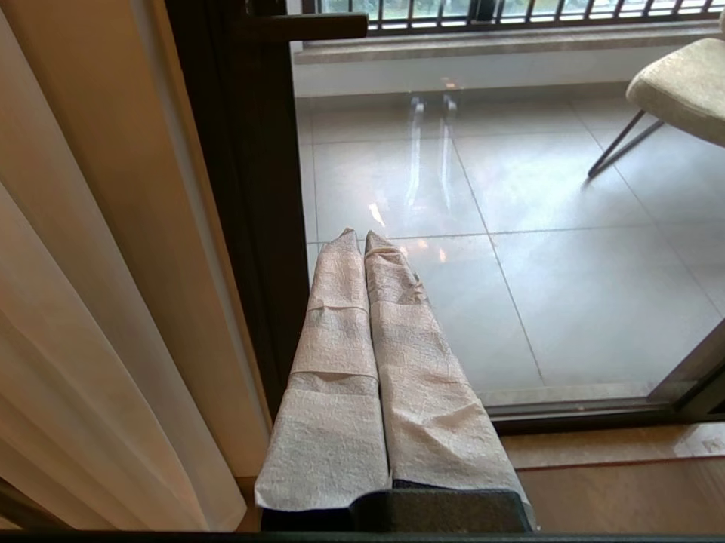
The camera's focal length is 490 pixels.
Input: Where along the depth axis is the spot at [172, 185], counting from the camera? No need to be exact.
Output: 0.45 m
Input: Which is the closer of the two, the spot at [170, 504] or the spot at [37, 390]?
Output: the spot at [37, 390]
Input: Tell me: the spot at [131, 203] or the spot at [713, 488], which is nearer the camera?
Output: the spot at [131, 203]
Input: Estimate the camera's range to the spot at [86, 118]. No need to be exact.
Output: 0.39 m
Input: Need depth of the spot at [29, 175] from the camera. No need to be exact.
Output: 0.35 m
